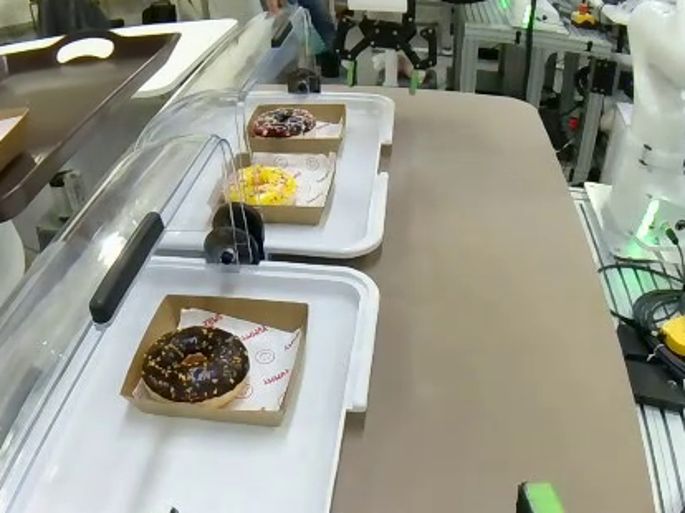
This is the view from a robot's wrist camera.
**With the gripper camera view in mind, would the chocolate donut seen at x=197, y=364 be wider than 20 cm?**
No

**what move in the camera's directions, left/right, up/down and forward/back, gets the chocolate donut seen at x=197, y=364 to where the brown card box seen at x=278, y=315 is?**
Right 6.8 cm, up 4.4 cm, forward 5.0 cm

